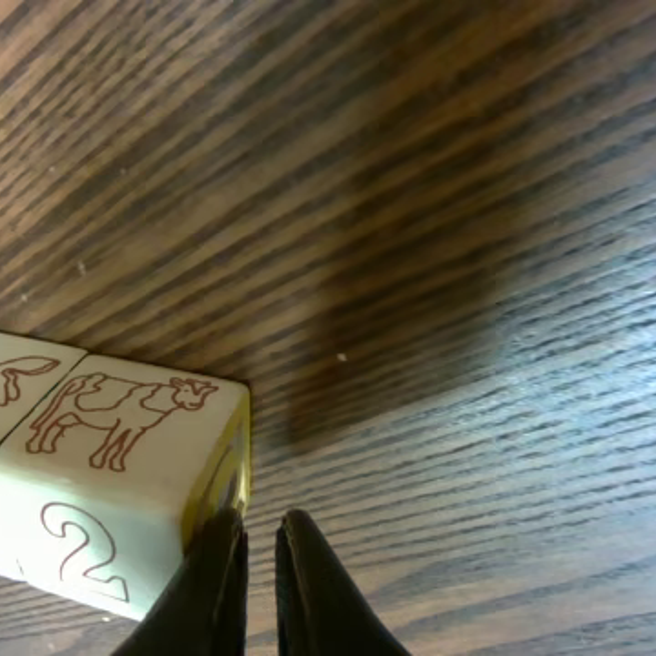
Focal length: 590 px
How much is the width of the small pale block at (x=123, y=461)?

The small pale block at (x=123, y=461) is approximately 4.3 centimeters in width.

